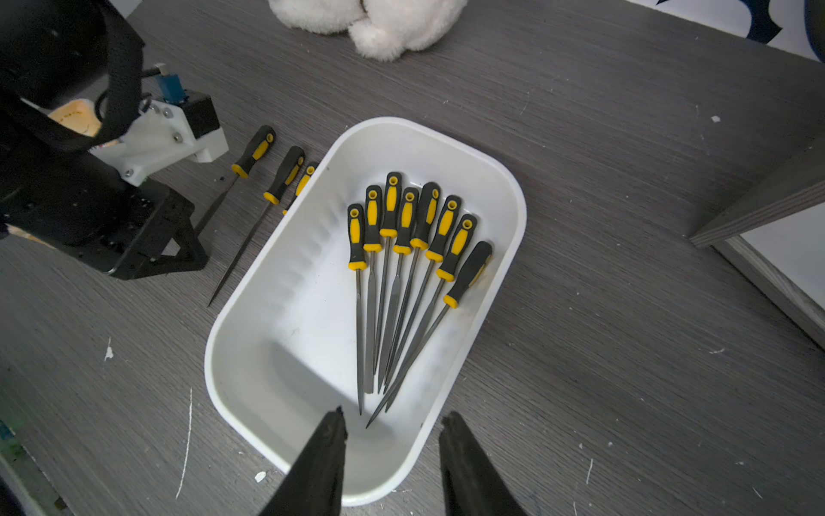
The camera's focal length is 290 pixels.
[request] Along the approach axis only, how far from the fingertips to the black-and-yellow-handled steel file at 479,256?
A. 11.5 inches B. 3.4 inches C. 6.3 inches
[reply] C
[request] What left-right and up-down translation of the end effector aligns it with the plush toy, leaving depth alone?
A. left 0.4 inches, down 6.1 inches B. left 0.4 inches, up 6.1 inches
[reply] B
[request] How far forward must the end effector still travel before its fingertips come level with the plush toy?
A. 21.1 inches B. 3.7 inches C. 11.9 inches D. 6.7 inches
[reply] C
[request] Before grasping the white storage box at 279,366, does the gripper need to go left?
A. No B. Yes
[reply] B
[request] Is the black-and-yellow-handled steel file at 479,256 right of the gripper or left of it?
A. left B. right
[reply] B
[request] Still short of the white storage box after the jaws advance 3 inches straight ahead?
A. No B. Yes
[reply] B
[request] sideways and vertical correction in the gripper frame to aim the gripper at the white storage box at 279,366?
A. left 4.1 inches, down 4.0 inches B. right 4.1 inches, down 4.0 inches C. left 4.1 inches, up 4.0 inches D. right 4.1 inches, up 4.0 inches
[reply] A
